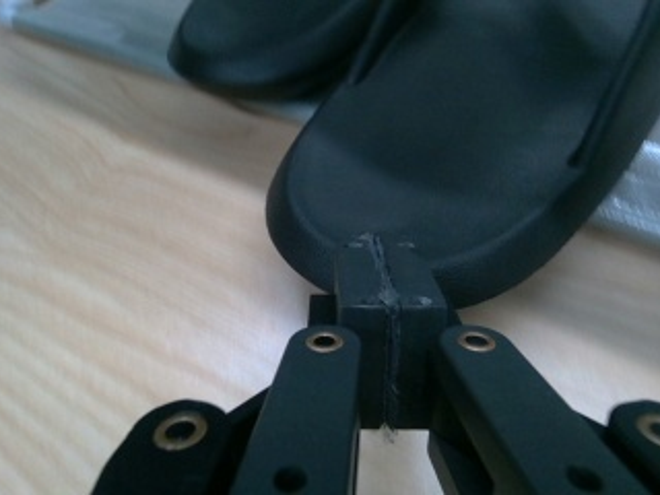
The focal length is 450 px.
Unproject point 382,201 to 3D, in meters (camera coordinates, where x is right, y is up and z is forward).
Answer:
(0.016, 0.014, 0.135)

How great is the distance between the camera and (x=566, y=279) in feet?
0.478

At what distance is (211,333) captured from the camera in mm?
152

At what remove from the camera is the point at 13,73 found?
0.259 metres

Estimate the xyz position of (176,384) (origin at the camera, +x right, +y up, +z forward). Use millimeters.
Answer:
(-49, -44, 144)

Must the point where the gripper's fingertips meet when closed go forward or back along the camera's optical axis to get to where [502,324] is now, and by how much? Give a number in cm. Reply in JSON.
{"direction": "forward", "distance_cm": 2.8}

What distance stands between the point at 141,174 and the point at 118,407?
4.02 inches

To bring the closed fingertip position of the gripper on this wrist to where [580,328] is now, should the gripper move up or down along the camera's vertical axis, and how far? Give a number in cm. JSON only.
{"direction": "down", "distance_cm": 1.9}

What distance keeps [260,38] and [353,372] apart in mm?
156

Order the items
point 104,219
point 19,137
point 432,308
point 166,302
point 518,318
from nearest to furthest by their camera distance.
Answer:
point 432,308 → point 518,318 → point 166,302 → point 104,219 → point 19,137

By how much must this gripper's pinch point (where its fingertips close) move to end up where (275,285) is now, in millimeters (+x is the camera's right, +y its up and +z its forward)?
(-30, -7, 47)

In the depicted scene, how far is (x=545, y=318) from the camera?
0.139 metres

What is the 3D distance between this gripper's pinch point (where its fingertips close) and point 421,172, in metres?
0.046

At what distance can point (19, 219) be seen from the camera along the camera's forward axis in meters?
0.193

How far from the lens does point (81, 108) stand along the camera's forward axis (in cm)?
23.2

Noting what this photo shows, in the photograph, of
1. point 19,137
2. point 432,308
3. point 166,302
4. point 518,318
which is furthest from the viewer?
point 19,137

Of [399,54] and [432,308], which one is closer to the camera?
[432,308]

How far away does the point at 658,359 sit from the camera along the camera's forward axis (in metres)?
0.128

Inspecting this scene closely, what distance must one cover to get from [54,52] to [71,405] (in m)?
0.220

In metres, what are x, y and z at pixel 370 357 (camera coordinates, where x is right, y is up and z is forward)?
(0.007, -0.019, 0.077)

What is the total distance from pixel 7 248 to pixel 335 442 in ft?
0.623

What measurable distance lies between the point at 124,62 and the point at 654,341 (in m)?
0.269

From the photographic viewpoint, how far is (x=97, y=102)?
0.763 ft

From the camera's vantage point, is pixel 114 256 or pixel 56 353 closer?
pixel 56 353

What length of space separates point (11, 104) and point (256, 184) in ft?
0.525

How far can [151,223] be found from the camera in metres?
0.182

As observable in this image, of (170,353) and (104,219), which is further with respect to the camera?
(104,219)
